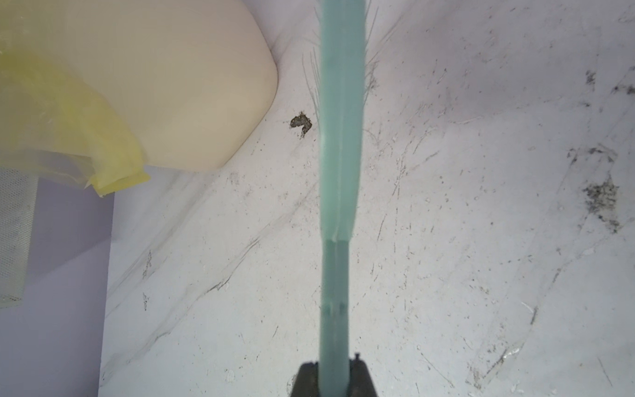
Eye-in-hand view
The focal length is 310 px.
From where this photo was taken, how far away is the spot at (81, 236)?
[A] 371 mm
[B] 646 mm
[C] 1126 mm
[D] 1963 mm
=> [B] 646 mm
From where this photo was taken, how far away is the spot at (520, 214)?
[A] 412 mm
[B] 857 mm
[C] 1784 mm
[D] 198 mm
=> [D] 198 mm
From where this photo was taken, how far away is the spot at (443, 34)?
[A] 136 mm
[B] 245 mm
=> [B] 245 mm
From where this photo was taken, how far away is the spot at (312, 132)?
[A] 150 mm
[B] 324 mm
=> [B] 324 mm
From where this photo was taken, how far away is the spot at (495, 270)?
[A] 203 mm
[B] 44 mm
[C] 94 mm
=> [A] 203 mm
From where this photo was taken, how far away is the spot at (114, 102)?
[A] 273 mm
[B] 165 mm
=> [A] 273 mm
